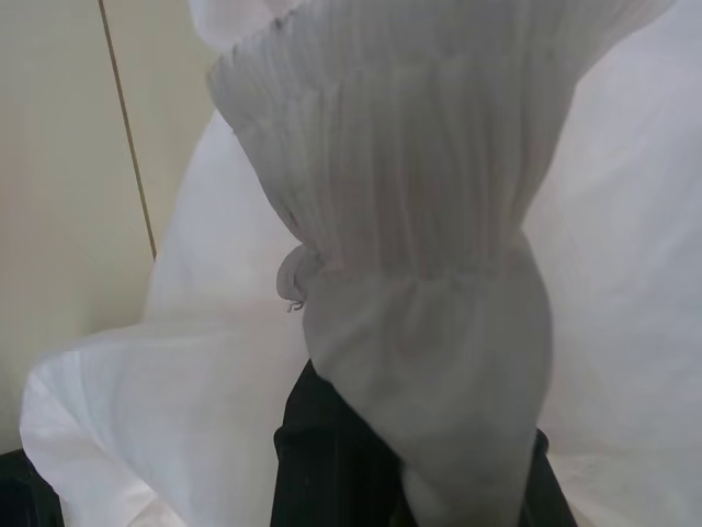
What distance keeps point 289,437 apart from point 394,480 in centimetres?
1.7

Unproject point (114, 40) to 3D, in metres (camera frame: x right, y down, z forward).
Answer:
(-0.147, -0.141, 0.268)

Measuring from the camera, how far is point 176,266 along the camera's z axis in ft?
0.577

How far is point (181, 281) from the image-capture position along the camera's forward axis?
171 mm

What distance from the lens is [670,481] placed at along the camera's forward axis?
0.380 feet

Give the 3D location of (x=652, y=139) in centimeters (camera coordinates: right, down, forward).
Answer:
(8.4, -3.5, 12.0)

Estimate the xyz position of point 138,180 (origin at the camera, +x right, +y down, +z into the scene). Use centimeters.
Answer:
(-12.5, -5.0, 25.3)

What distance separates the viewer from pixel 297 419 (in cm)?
6.1

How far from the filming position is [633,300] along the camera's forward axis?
12.2cm

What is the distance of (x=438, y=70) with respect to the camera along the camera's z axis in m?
0.085

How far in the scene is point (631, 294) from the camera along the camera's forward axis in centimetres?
12.2

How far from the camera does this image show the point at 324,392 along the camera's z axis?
0.210 ft

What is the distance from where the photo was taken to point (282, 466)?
0.058 m
